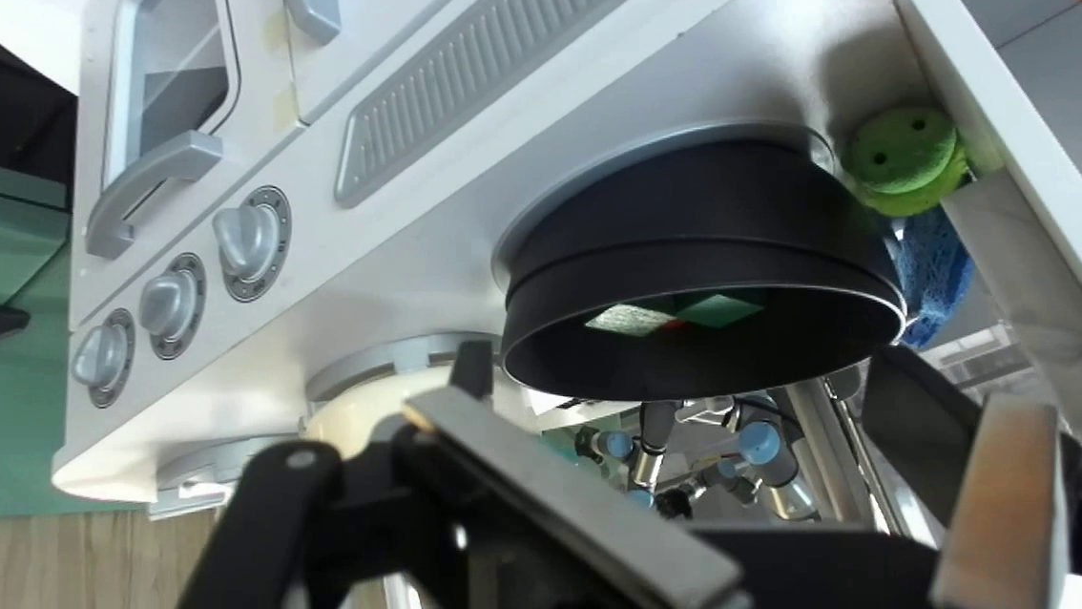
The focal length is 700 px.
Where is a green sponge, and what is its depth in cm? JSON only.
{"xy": [905, 156], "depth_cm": 25.8}
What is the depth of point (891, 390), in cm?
15.2
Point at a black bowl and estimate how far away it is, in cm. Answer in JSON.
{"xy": [691, 217], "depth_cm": 24.0}
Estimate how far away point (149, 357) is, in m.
0.382
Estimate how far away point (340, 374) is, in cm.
37.5
